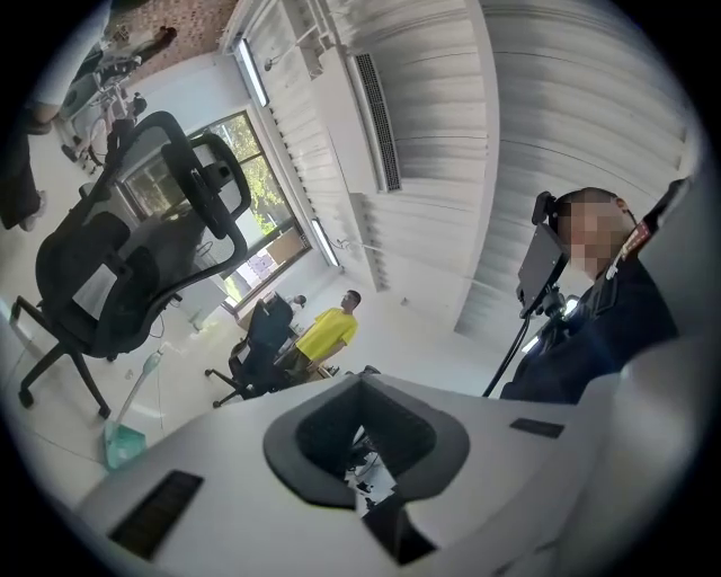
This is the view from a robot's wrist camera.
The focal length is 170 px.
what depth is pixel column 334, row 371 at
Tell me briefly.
The depth is 13.3 feet.
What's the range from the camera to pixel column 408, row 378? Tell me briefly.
It's about 12.2 feet away.
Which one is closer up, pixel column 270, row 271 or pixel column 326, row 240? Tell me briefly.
Closer: pixel column 326, row 240
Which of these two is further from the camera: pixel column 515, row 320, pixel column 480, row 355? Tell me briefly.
Farther: pixel column 480, row 355
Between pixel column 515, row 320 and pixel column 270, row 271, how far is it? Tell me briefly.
About 22.4 feet apart.
